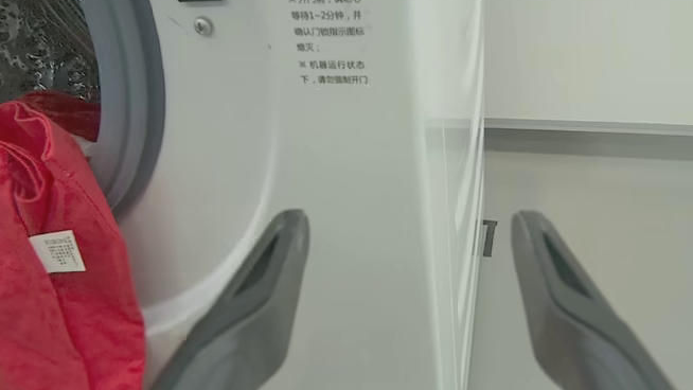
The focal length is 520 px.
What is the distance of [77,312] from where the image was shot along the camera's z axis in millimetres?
309

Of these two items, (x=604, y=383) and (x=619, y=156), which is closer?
(x=604, y=383)

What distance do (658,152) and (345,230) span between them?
786 mm

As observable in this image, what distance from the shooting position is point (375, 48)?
19.6 cm

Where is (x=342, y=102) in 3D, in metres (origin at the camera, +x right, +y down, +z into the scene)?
(-0.002, -0.037, 0.211)

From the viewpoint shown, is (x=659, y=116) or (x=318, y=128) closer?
(x=318, y=128)

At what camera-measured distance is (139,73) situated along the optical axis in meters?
0.24

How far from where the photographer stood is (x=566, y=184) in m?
0.79

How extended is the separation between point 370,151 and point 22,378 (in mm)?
254

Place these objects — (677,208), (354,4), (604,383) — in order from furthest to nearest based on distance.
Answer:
(677,208) > (354,4) > (604,383)

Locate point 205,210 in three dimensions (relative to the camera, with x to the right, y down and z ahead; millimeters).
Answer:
(-76, 8, 285)

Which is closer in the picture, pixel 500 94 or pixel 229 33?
pixel 229 33

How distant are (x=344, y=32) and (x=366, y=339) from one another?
0.17 meters

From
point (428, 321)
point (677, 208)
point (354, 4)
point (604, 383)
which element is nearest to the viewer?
point (604, 383)

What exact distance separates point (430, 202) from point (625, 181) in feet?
2.21

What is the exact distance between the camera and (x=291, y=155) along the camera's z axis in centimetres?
23.2

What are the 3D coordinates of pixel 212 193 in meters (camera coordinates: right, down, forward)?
(-0.070, -0.001, 0.276)

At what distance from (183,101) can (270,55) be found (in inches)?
2.53

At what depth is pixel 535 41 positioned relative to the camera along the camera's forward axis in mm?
740

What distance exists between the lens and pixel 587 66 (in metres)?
0.73

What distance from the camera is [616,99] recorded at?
0.75m

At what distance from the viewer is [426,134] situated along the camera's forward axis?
216 mm

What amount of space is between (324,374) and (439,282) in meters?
0.10
